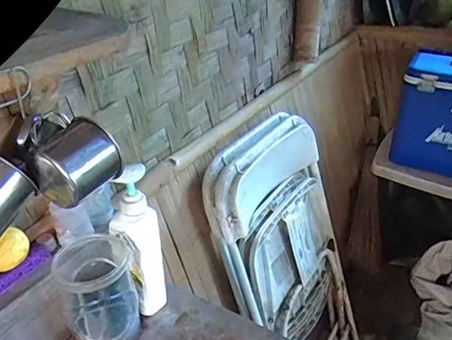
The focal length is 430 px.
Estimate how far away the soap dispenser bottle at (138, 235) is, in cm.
62.9
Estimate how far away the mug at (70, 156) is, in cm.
41.8
